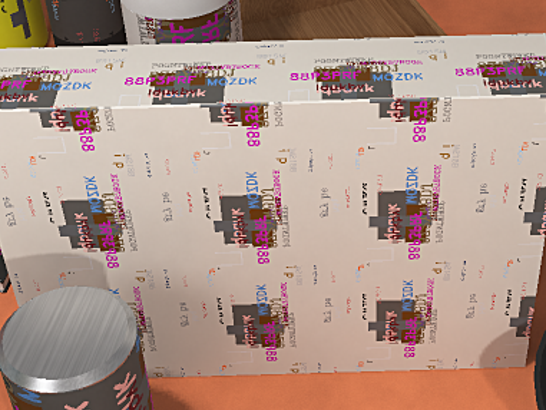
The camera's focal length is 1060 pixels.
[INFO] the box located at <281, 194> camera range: 0.541 m
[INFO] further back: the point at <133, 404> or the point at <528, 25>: the point at <528, 25>
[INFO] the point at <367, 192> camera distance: 0.540 m
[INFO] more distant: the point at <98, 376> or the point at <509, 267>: the point at <509, 267>
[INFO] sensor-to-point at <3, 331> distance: 0.510 m
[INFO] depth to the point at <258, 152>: 0.523 m
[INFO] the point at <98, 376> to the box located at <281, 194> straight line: 0.128 m
